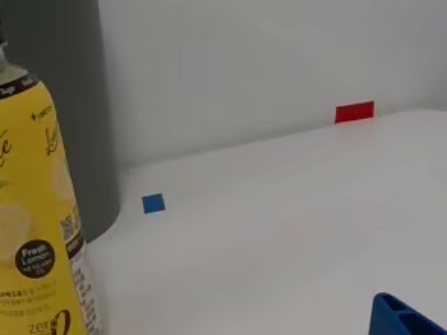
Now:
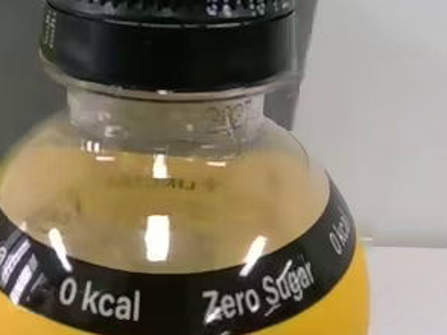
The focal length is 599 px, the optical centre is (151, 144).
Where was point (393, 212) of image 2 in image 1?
[210, 122]
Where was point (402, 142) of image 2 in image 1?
[200, 71]
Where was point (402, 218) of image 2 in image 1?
[218, 125]
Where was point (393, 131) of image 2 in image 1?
[191, 65]
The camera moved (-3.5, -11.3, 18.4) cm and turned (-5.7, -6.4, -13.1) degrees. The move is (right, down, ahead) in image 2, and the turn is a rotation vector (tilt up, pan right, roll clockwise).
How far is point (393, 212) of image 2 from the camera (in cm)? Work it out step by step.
Match in image 1: (210, 122)
Lens distortion: small
Corrected for the turn = (210, 122) rotated by (5.7, 6.4, 13.1) degrees = (289, 84)
Parallax in y = 84 - 212 = -128 px
Pixels from centre = 84 - 144 = -60 px
Depth = (focal length · move down - pixels from centre · move ahead) / parallax = (599 · (-11.3) - (-60) · 18.4) / (-128) = (-6768.7 - (-1104)) / (-128) = -5664.7 / (-128) = 44.3 cm
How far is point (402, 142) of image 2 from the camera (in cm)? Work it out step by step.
Match in image 1: (200, 71)
Lens distortion: small
Corrected for the turn = (200, 71) rotated by (5.7, 6.4, 13.1) degrees = (292, 30)
Parallax in y = 30 - 142 = -112 px
Pixels from centre = 30 - 144 = -114 px
Depth = (focal length · move down - pixels from centre · move ahead) / parallax = (599 · (-11.3) - (-114) · 18.4) / (-112) = (-6768.7 - (-2097.6)) / (-112) = -4671.1 / (-112) = 41.7 cm
